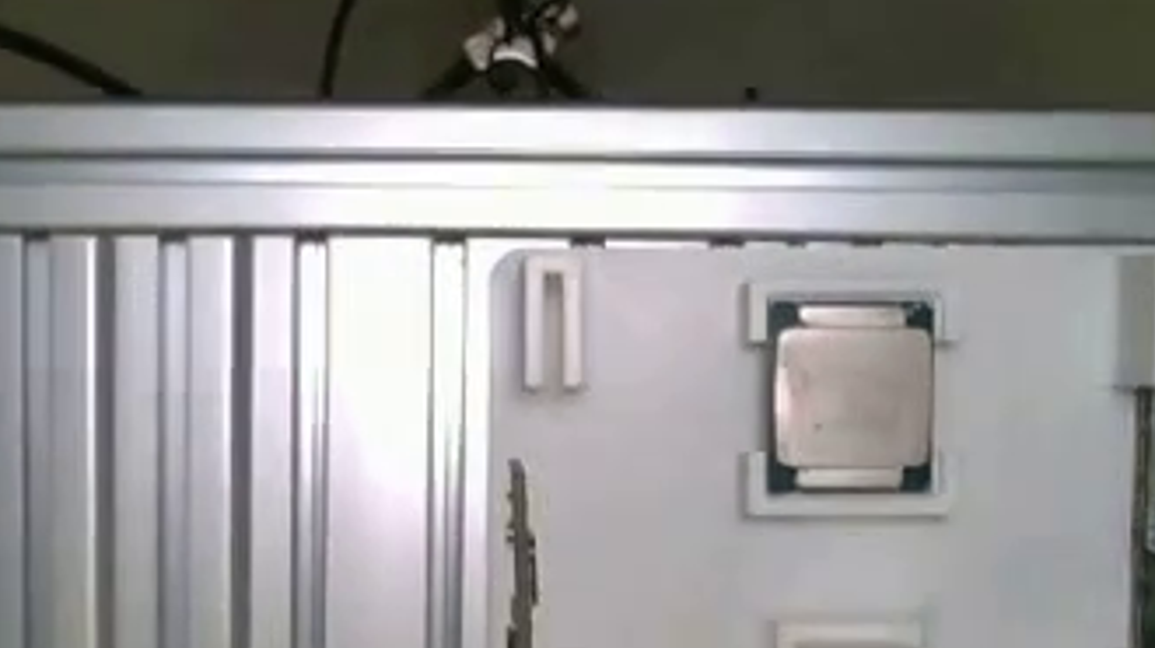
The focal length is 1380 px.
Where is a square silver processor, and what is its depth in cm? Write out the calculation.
Position in the image: (852, 366)
Endpoints: (854, 306), (854, 488)
Span in the image = 488 - 306 = 182 px
Actual span ≈ 5.0 cm
Depth = focal length × actual span / span in the image = 1380 × 5.0 / 182 = 37.9 cm
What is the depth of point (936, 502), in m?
0.378
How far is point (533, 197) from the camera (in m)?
0.395
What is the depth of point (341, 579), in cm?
40.1
